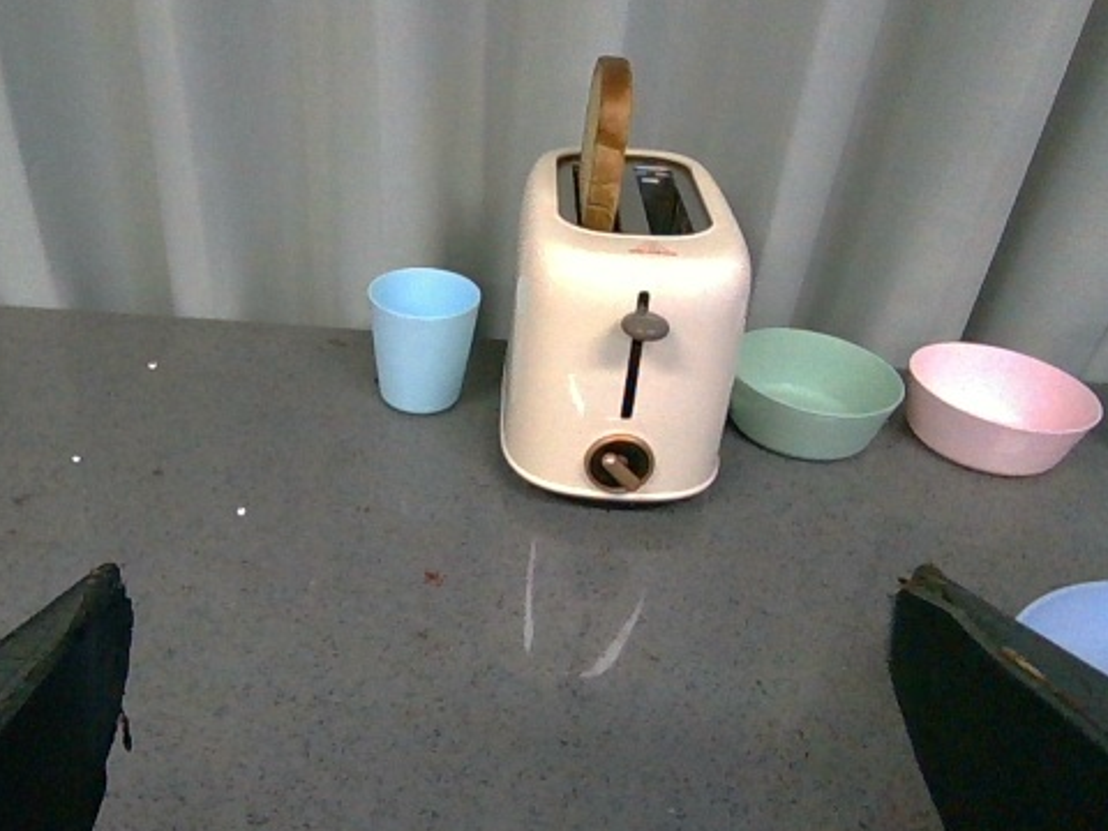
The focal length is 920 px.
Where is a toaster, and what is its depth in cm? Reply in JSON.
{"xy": [626, 312], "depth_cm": 48.8}
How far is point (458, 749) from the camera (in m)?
0.413
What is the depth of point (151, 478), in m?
0.579
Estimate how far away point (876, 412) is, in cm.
60.0
